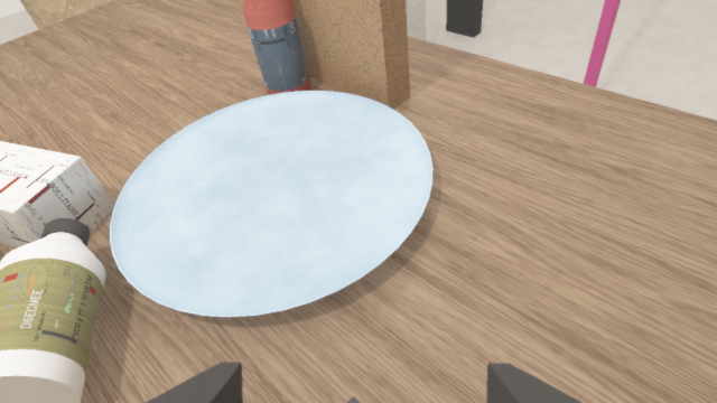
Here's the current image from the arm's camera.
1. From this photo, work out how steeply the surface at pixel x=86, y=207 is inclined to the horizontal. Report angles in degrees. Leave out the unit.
90
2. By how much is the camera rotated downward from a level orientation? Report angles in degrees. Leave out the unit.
44
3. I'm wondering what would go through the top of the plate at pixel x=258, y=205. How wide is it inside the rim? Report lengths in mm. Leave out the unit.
265
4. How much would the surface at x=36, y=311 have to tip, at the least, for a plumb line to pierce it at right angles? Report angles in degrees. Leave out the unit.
34
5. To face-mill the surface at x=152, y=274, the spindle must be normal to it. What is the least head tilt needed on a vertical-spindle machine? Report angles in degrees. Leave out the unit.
21
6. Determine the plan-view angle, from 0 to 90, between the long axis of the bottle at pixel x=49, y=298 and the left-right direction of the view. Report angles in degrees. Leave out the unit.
76
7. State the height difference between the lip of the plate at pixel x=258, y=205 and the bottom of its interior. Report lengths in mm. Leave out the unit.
18
